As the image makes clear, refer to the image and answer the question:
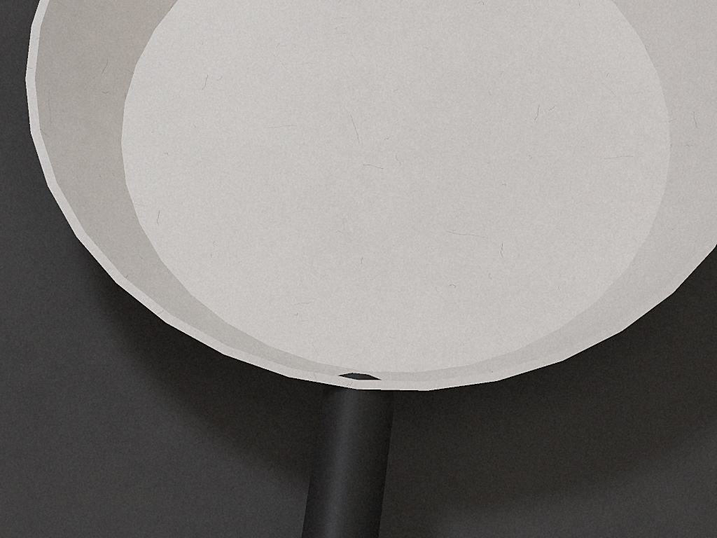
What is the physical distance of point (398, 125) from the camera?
0.766 metres

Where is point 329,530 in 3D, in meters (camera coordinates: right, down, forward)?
(-0.008, 0.074, 0.639)

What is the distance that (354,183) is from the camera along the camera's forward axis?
2.476 ft

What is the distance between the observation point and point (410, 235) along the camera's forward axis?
74.5 cm

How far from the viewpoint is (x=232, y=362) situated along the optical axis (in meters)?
0.726

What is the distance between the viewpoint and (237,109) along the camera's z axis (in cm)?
76.9

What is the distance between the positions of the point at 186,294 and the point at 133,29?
4.13 inches

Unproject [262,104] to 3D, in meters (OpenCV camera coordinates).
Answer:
(-0.033, -0.056, 0.770)

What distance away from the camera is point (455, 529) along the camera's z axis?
69.7cm

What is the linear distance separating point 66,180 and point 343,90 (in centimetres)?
11.1

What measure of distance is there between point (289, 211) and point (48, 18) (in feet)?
0.332

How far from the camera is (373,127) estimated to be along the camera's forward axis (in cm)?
76.6

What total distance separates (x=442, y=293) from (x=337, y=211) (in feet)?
0.153

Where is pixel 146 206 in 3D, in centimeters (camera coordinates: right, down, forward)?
(-7.0, -2.1, 75.0)

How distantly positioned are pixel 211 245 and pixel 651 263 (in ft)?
0.472

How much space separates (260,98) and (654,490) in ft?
0.627

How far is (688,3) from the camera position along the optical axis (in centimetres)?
76.4

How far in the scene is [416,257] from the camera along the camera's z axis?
2.430 feet
